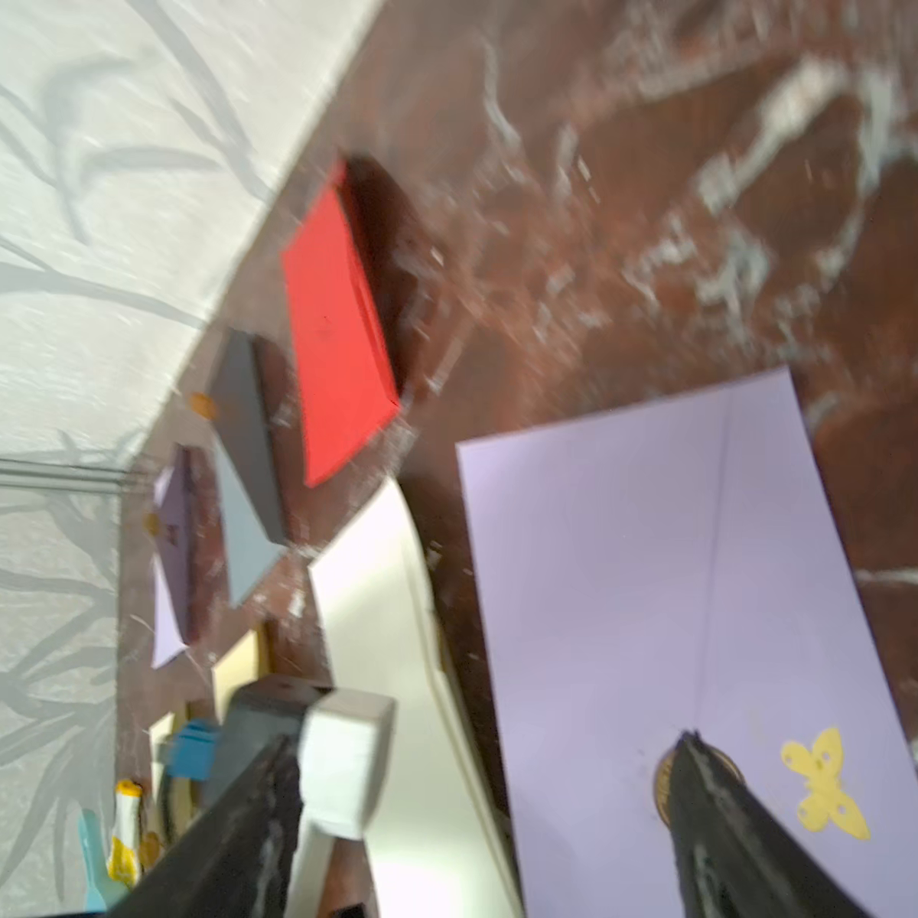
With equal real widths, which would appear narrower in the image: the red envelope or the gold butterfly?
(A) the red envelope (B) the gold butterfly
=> A
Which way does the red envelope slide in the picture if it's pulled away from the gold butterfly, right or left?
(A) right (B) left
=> B
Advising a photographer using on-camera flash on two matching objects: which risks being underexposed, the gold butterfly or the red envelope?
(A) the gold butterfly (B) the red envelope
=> B
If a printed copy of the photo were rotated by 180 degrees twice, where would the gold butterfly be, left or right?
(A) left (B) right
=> B
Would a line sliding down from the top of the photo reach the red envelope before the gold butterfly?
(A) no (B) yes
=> B
